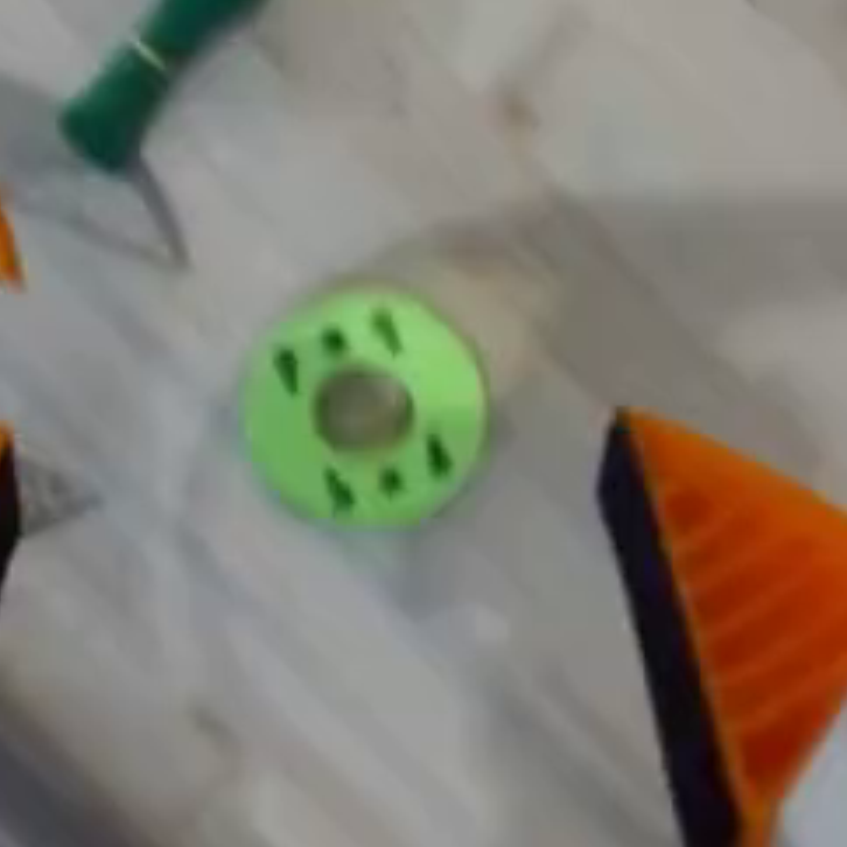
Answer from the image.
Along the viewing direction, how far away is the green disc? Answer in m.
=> 0.482 m
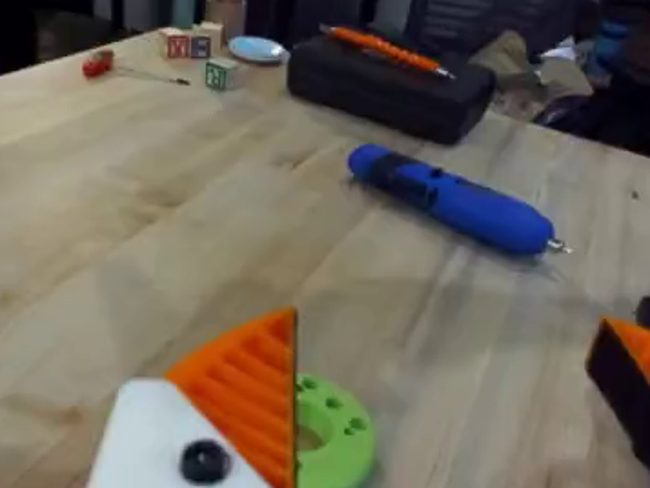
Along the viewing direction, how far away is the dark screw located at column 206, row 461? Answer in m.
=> 0.105 m
